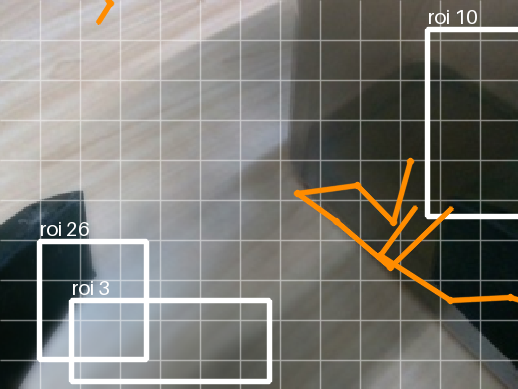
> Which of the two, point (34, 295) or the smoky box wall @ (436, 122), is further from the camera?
the smoky box wall @ (436, 122)
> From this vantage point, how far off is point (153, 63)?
207 millimeters
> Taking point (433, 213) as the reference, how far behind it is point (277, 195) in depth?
65 millimeters
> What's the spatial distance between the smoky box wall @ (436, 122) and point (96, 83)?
181 millimeters
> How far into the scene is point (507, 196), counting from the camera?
85 millimeters
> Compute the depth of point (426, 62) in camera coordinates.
83 millimeters
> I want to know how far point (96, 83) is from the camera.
197 millimeters
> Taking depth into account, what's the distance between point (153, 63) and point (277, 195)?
114 millimeters
